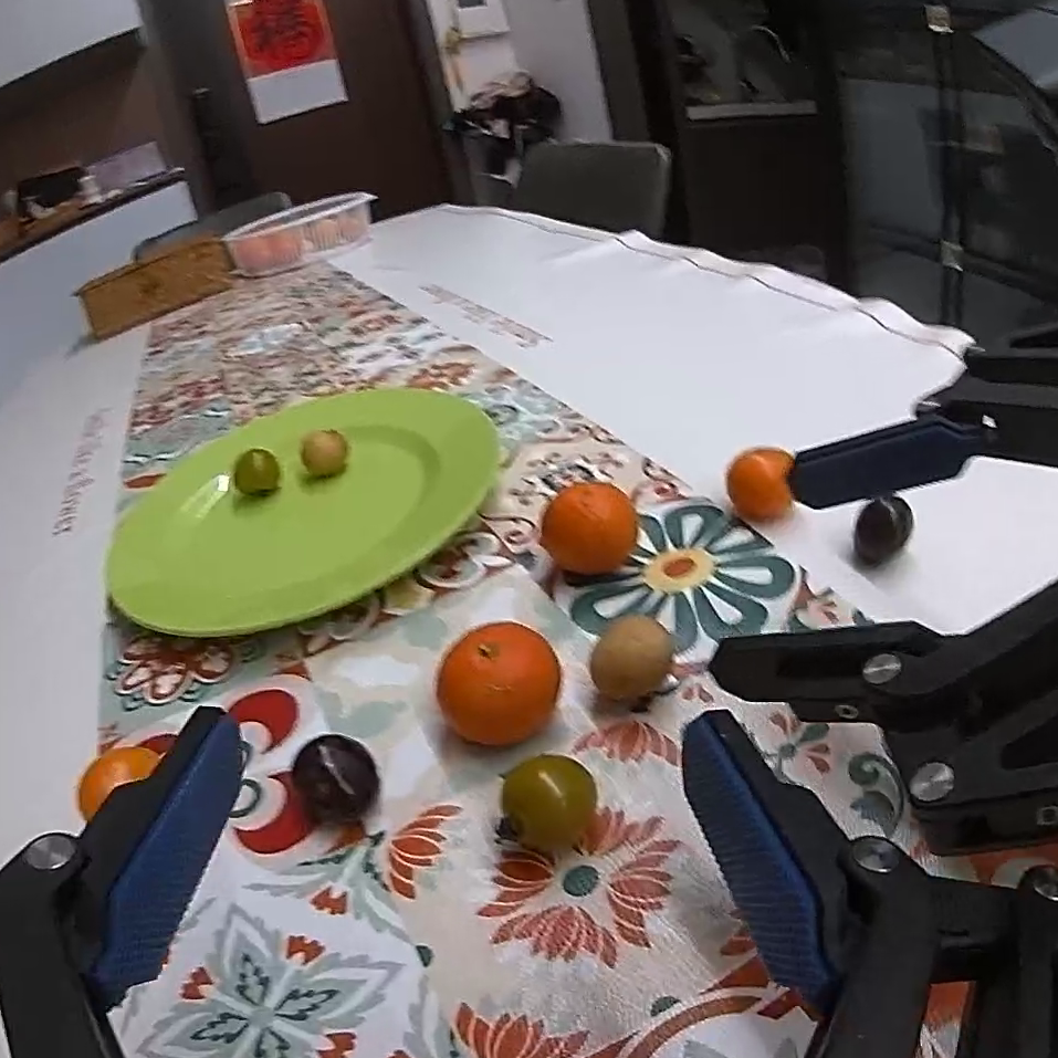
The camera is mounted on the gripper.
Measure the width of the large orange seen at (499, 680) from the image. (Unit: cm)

The large orange seen at (499, 680): about 3.9 centimeters.

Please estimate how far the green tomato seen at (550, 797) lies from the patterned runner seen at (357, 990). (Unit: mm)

The distance is about 77 millimeters.

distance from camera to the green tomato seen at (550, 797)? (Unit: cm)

17.2 centimeters from the camera.

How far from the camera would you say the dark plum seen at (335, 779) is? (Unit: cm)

About 19.4 centimeters.

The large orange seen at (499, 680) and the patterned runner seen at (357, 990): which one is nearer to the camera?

The patterned runner, by the look of it.

